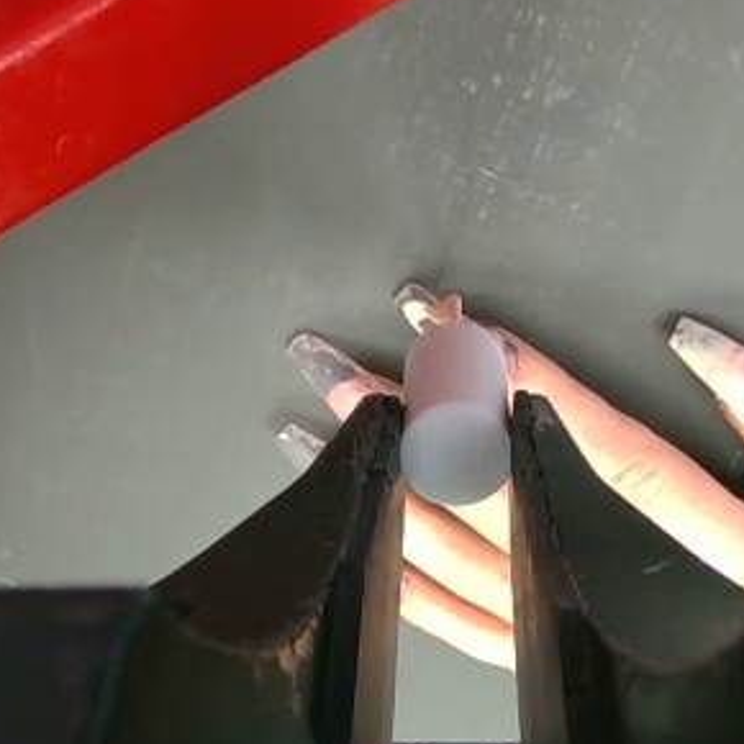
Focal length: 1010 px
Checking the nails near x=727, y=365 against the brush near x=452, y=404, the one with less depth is the brush.
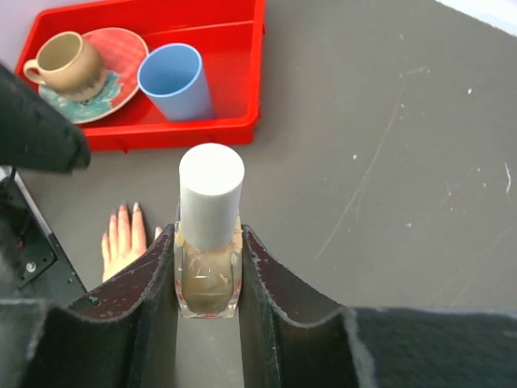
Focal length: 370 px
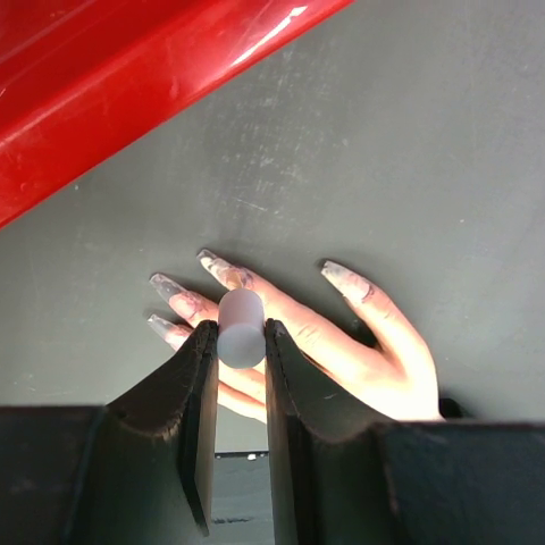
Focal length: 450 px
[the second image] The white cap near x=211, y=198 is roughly 16 millimetres across.
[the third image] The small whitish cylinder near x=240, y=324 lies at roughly 133 millimetres from the camera.
